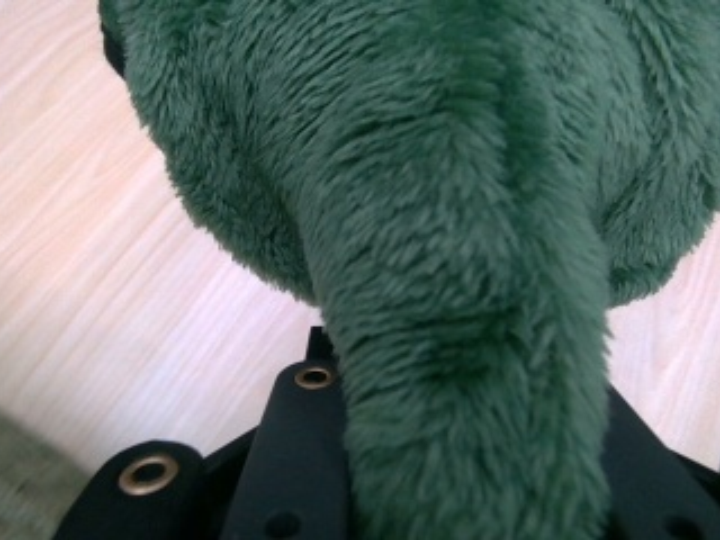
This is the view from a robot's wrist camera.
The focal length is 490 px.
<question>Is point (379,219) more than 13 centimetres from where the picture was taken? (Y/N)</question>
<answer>N.</answer>
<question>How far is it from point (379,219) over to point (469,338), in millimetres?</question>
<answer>Approximately 19 millimetres.</answer>
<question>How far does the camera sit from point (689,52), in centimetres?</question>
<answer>Estimated at 7.5 centimetres.</answer>
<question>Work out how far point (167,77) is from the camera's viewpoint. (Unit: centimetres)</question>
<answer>7.7 centimetres from the camera.</answer>
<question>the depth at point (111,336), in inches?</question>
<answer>Roughly 10.4 inches.</answer>
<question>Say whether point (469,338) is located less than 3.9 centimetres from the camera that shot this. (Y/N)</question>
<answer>N.</answer>
